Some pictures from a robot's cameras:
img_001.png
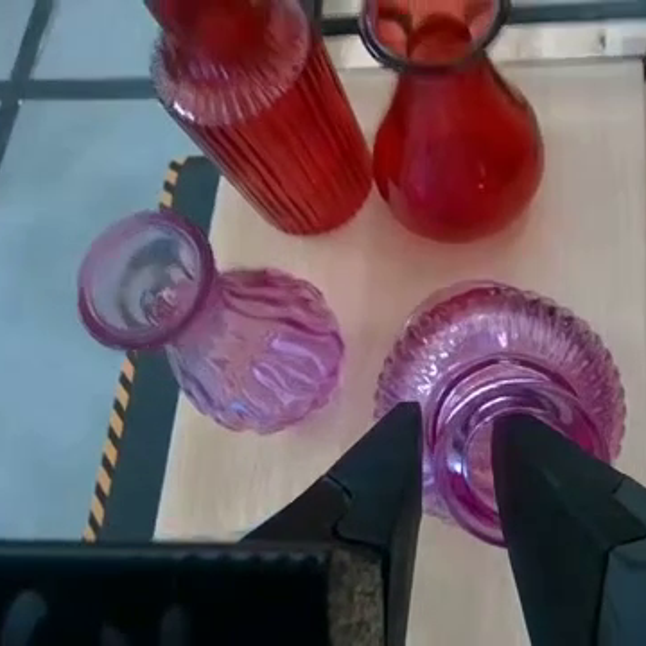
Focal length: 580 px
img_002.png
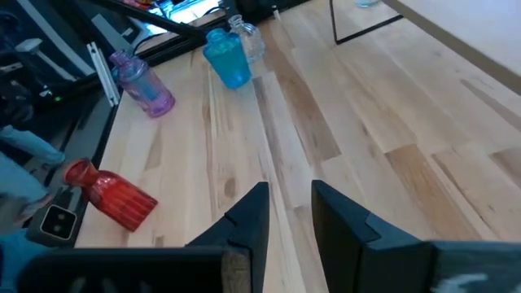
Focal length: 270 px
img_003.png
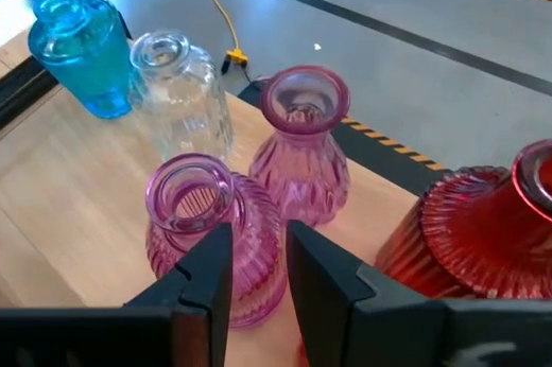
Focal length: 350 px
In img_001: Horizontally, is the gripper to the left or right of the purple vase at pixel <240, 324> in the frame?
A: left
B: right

B

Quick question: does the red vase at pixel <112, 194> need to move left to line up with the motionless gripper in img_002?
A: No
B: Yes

A

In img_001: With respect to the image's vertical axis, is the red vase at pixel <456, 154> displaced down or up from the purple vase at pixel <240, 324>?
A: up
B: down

A

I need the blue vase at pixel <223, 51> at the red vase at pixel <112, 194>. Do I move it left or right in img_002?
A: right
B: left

B

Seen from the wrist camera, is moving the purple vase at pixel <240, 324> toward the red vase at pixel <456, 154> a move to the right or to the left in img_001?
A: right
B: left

A

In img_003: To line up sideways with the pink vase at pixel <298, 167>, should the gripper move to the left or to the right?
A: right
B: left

A

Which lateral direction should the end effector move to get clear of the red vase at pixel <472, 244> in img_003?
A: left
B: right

A

